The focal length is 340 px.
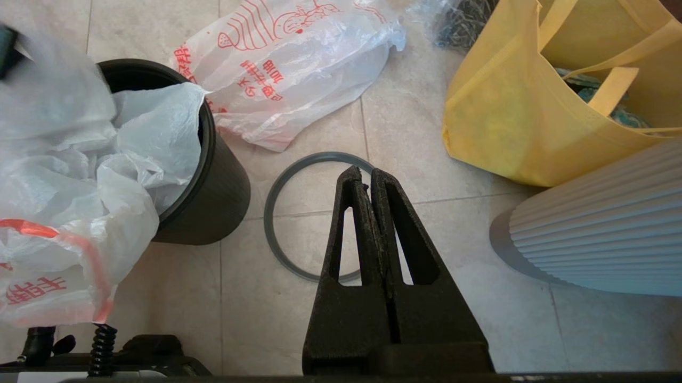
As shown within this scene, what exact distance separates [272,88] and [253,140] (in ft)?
0.350

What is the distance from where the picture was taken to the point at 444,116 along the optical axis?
0.720 meters

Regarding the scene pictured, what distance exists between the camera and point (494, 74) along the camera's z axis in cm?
51.2

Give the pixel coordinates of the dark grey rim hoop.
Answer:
[277, 223]

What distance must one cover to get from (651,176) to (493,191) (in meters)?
0.364

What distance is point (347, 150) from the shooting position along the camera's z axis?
27.56 inches

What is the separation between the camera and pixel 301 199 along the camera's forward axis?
681mm

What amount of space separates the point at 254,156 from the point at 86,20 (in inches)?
22.26

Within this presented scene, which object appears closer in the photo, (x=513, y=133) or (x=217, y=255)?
(x=513, y=133)

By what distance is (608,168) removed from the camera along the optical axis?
38.7cm

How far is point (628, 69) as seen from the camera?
384mm

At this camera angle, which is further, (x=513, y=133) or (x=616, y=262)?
(x=513, y=133)

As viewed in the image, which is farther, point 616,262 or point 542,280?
point 542,280

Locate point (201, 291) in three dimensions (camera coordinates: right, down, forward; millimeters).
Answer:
(-262, 184, 642)

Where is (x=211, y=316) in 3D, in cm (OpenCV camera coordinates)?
(-23.9, 22.8, 63.0)

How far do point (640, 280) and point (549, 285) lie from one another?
266 millimetres

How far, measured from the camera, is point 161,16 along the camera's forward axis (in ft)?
2.641

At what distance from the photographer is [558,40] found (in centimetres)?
44.4
